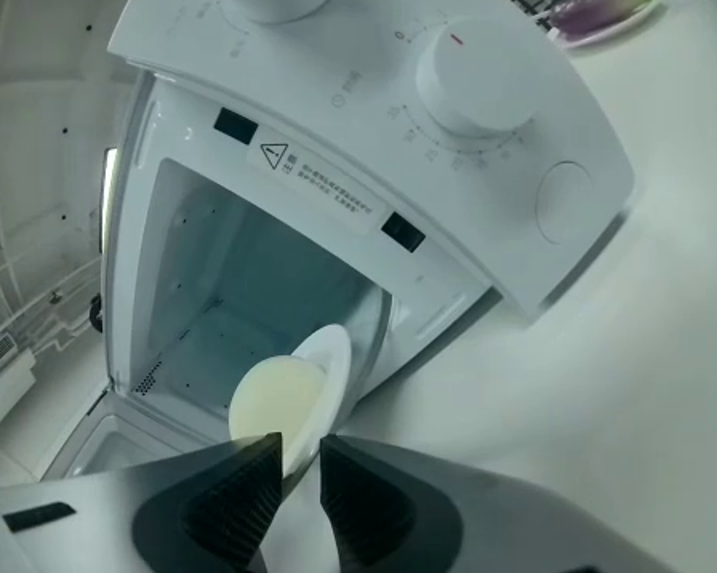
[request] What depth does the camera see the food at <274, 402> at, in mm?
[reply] 130 mm.
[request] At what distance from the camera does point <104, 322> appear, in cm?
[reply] 14.2 cm.
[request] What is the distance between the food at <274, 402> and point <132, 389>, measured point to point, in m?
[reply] 0.234 m.
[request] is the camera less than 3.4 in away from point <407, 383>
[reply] Nope.
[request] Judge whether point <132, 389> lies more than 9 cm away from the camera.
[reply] Yep.
